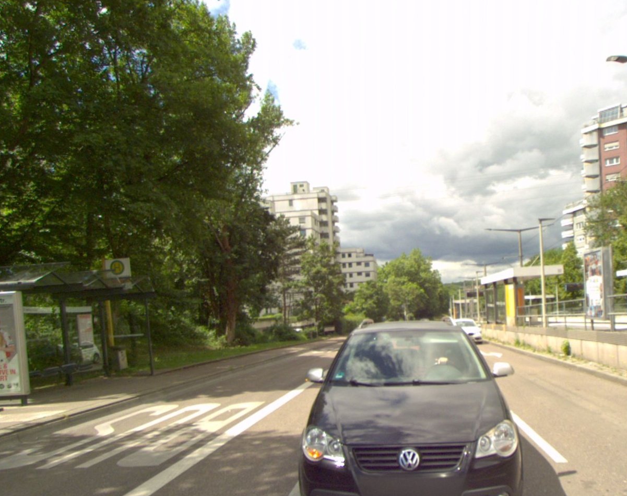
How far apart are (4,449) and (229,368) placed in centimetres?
957

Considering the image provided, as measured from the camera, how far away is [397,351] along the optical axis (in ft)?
14.2

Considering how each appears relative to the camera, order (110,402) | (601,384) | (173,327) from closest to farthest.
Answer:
(601,384) < (110,402) < (173,327)

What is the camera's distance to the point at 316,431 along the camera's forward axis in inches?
128

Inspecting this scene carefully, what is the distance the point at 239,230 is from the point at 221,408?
69.6 feet

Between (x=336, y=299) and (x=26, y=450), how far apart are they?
128ft

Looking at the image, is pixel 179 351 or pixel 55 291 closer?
pixel 55 291

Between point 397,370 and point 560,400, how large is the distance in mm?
4469

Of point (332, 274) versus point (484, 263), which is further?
point (484, 263)

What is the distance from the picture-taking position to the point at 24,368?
33.3ft

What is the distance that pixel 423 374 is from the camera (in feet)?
15.6

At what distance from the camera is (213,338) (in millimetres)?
28730

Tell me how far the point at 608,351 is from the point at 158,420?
10034mm

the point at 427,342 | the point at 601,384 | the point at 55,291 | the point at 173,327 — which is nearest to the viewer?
the point at 427,342

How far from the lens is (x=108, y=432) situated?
813 cm

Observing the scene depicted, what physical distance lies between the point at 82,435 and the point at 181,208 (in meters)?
8.77

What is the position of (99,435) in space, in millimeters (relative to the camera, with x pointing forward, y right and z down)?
(7896, -3283, 2986)

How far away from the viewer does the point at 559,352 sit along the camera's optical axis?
1393 centimetres

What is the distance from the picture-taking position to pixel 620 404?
7180 mm

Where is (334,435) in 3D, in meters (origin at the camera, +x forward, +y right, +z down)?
(3.22, 0.16, 1.31)

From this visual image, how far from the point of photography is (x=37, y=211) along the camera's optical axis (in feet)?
59.4

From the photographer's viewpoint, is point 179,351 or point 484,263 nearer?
point 179,351

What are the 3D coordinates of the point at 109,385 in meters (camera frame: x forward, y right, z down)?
(13.73, -5.38, 3.82)
